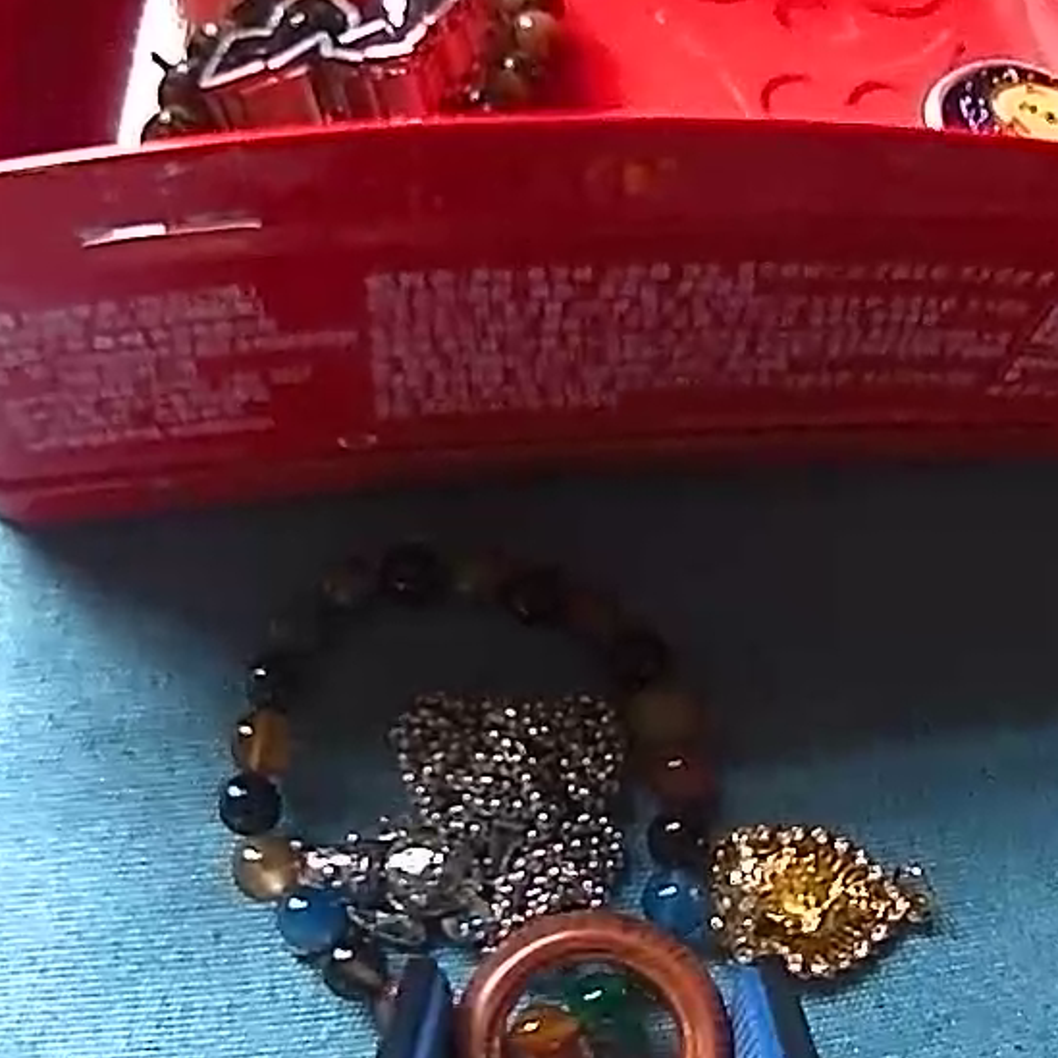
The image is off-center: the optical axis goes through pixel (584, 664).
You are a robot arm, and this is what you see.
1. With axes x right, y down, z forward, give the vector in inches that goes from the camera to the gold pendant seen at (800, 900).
(1.0, 1.1, 5.6)
